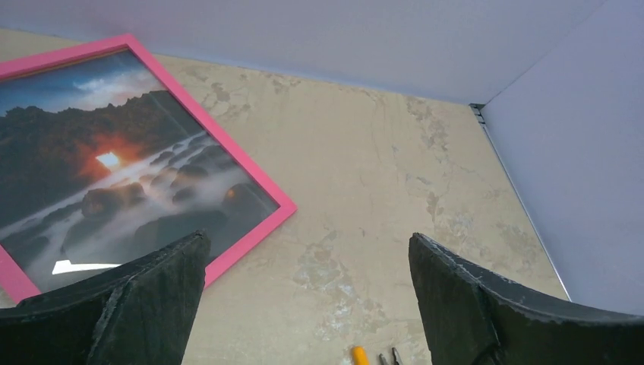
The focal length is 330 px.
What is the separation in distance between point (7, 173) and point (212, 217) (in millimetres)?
249

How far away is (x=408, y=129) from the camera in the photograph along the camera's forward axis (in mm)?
774

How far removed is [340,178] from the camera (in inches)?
24.43

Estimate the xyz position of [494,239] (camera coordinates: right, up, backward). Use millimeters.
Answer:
(362, -118, -703)

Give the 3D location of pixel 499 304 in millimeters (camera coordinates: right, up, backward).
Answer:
(39, -27, -74)

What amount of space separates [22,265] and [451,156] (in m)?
0.788

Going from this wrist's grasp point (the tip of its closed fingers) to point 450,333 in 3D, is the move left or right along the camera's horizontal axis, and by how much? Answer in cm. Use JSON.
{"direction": "right", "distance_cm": 4.6}

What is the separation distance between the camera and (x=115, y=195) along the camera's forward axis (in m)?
0.439

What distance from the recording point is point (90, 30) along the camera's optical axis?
55.1cm

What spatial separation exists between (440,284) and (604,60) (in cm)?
89.1

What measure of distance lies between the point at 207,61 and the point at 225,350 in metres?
0.515

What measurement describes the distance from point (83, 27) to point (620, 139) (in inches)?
41.59

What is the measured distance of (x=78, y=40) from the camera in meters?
0.551

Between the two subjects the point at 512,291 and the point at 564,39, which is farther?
the point at 564,39

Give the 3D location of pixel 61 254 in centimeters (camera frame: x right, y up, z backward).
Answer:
(-31.5, -8.2, -38.3)

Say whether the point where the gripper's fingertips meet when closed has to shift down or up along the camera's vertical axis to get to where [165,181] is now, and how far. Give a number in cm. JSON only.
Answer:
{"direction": "up", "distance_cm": 3.0}

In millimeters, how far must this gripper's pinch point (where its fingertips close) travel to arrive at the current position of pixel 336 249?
403

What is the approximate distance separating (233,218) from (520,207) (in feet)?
2.265

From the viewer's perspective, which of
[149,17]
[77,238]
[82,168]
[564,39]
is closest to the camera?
[77,238]

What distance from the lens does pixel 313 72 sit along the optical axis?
0.729m

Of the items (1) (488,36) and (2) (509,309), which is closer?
(2) (509,309)

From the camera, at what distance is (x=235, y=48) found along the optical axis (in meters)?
0.638

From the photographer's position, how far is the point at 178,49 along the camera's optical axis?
613 millimetres

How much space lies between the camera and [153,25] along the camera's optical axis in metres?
0.565

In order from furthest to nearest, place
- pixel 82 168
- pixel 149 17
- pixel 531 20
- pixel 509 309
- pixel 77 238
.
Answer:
pixel 531 20 → pixel 149 17 → pixel 82 168 → pixel 77 238 → pixel 509 309

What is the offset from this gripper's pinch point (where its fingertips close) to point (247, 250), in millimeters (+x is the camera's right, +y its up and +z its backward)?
(-105, -68, -315)

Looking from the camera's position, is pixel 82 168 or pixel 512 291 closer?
pixel 512 291
